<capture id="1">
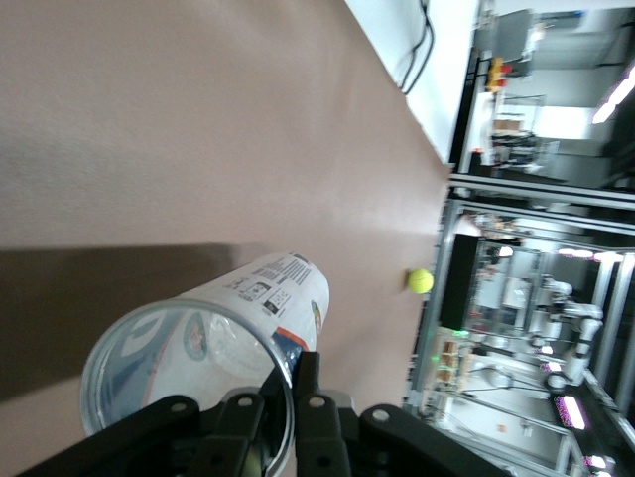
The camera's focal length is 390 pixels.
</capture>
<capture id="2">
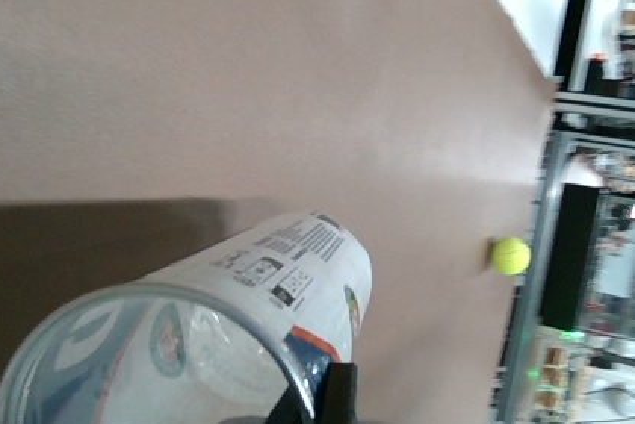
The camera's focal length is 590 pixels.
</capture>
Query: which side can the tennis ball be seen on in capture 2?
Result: Right.
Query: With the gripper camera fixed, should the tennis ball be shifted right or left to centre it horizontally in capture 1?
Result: Left.
